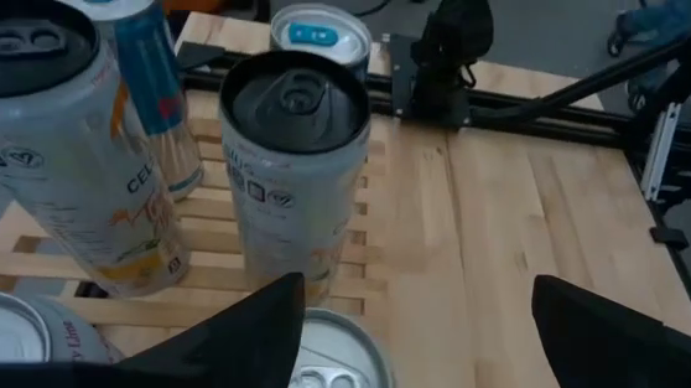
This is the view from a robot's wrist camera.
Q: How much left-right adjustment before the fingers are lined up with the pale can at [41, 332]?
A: 0.118 metres left
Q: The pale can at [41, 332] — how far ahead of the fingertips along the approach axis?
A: 0.007 metres
